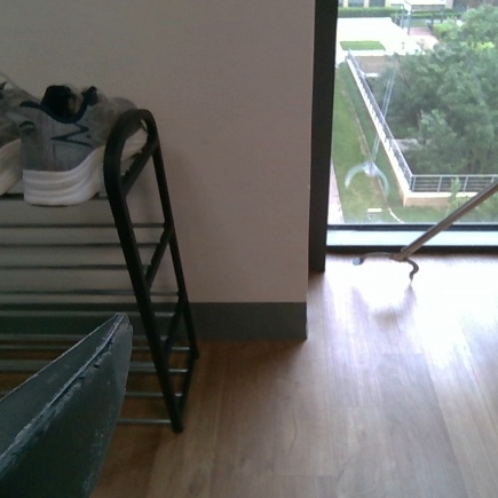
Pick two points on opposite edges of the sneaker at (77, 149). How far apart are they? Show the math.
Actual span ≈ 14.0 cm
Opposite edges: (77, 93), (77, 203)
Span in pixels = 203 − 93 = 110 px
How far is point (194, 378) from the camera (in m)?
0.909
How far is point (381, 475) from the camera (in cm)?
74.5
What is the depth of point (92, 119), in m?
0.524
